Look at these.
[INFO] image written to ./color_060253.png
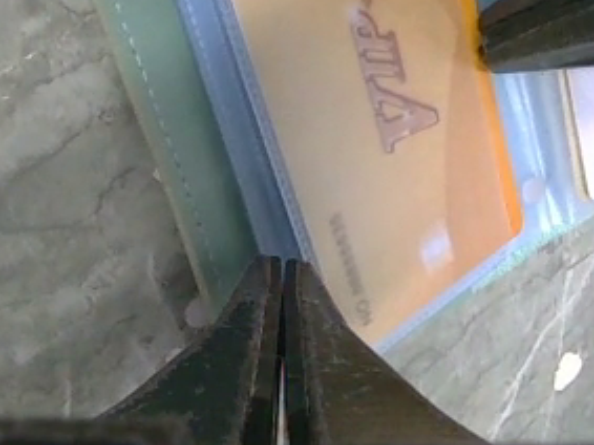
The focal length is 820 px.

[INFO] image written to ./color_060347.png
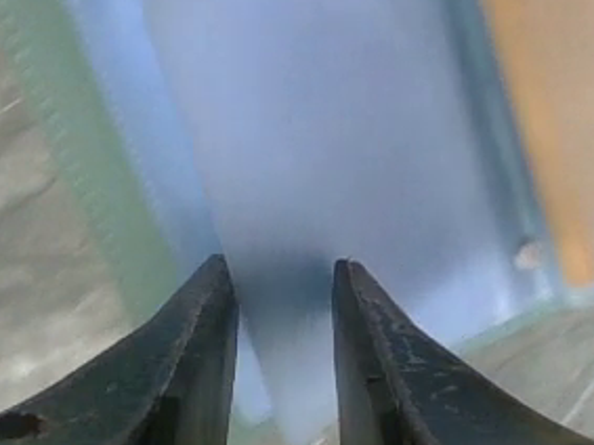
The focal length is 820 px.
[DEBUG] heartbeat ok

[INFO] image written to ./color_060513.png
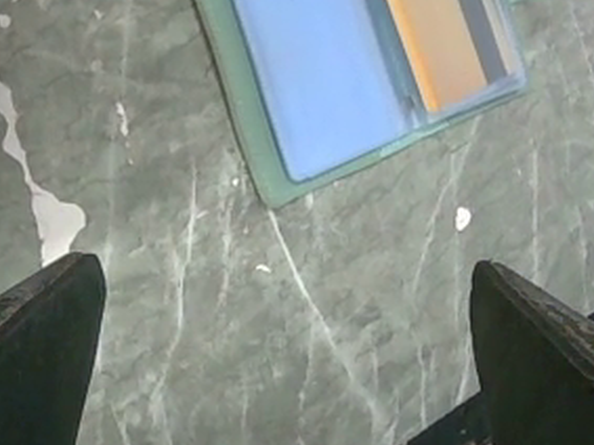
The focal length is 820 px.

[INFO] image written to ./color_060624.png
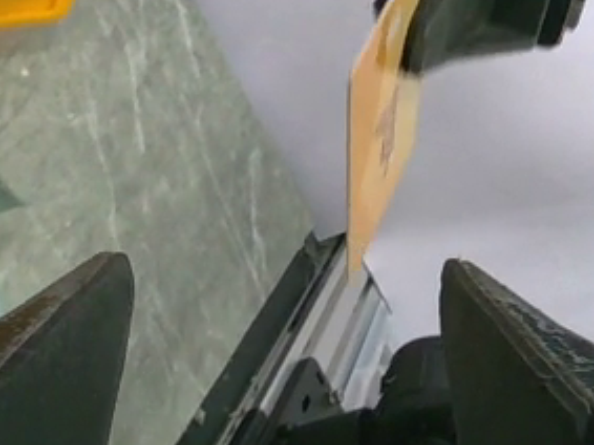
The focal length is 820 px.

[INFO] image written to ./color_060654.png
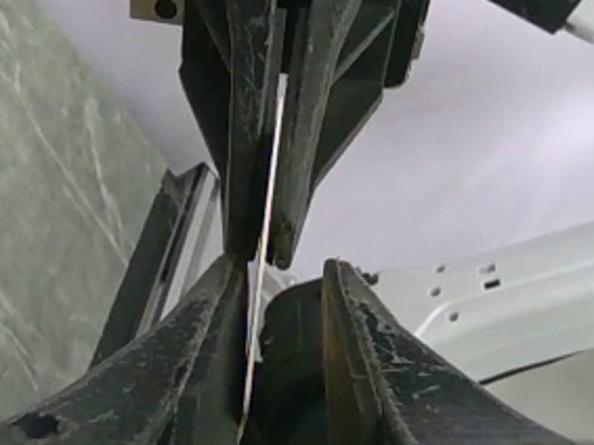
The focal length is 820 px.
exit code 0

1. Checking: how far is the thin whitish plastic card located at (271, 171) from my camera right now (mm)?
Looks like 153mm.
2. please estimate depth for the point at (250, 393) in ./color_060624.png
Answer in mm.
546mm from the camera.
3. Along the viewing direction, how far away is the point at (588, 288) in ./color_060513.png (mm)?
Close to 404mm.
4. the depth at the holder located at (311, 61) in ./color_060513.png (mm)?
About 306mm.
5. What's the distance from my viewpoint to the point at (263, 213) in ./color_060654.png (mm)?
The depth is 155mm.
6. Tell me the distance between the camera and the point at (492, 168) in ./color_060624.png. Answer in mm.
712mm.
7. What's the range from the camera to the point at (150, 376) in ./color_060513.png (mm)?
273mm or so.
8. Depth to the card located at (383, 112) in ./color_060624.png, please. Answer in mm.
About 195mm.
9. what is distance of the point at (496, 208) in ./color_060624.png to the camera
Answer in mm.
725mm from the camera.
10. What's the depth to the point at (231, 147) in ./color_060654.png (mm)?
Roughly 156mm.
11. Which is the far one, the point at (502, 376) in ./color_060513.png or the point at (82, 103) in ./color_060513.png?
My answer is the point at (82, 103) in ./color_060513.png.
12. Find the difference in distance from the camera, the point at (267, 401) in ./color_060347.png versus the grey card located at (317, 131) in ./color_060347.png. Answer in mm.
Estimated 23mm.
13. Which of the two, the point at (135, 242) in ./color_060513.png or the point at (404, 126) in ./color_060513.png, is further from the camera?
I think the point at (404, 126) in ./color_060513.png.
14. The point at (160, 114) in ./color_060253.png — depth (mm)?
The point at (160, 114) in ./color_060253.png sits about 140mm away.
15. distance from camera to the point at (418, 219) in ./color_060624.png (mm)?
750mm.
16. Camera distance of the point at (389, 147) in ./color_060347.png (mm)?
Maybe 153mm.
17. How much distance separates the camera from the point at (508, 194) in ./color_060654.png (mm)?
Its depth is about 740mm.
